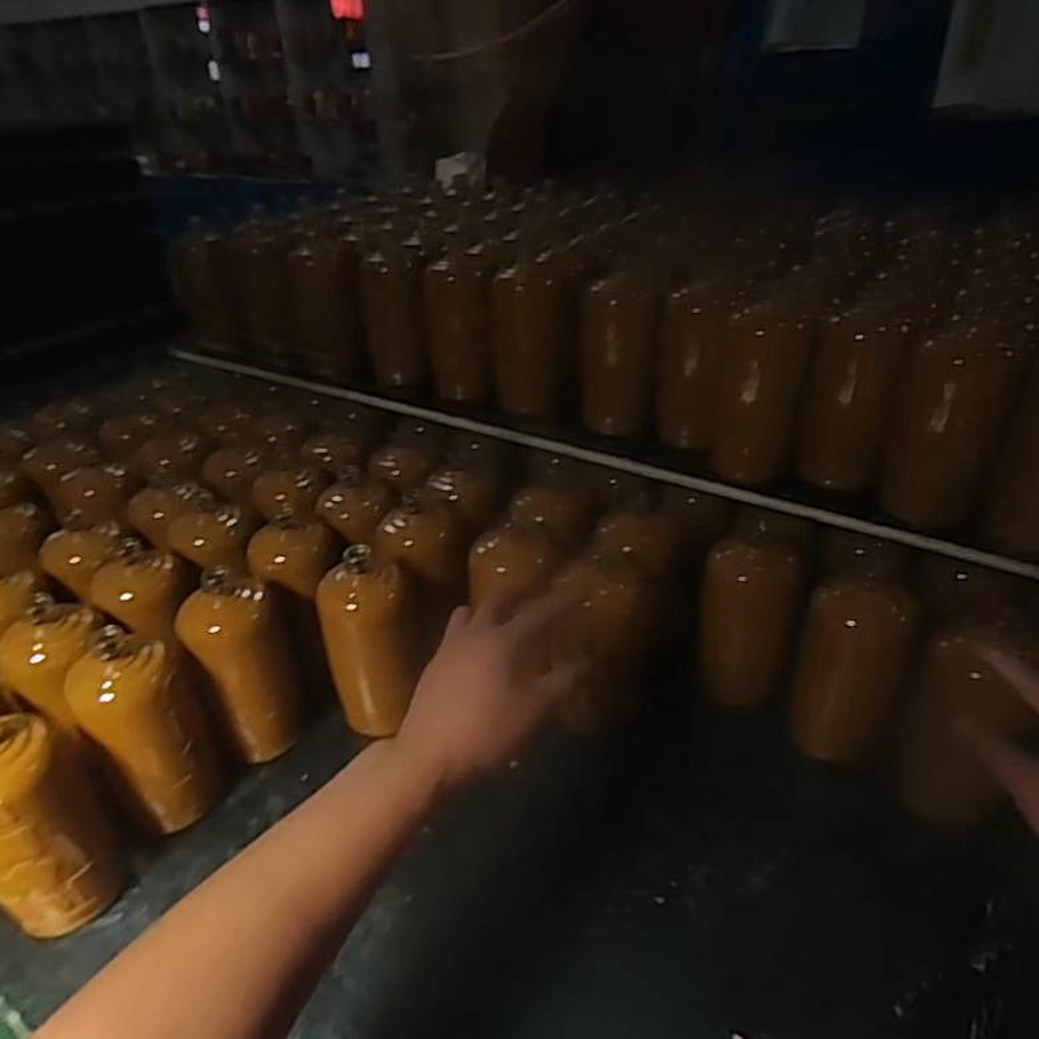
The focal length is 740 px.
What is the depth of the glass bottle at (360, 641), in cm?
70.9
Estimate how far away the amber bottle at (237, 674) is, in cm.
69.1
